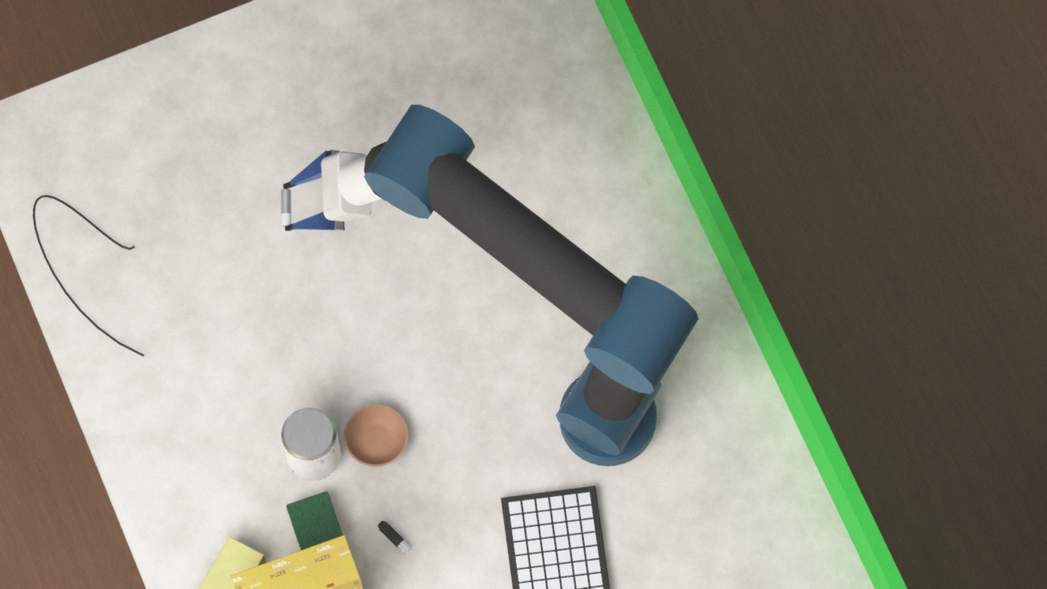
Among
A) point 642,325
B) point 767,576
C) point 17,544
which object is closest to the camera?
point 642,325

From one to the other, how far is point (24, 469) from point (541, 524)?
1.118m

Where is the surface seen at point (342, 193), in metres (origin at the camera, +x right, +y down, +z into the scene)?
(-0.239, -0.133, 4.384)

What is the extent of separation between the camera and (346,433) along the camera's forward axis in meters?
4.543

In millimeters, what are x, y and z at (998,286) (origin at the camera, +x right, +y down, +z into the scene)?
(764, -13, 5359)

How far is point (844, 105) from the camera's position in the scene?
5.462 m

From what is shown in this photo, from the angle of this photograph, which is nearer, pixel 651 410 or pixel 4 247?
pixel 651 410

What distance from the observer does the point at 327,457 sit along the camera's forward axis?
14.650 feet

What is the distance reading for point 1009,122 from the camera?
545.0cm

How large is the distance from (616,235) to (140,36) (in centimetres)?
119.7

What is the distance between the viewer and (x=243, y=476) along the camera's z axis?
454.9cm

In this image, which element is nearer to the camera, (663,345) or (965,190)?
(663,345)

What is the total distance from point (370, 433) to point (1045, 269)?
4.410 ft

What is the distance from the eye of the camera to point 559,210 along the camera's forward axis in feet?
15.319

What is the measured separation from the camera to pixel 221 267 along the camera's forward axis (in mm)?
4646

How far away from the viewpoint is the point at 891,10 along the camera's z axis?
18.094 feet

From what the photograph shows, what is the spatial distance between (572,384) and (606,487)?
0.149 metres
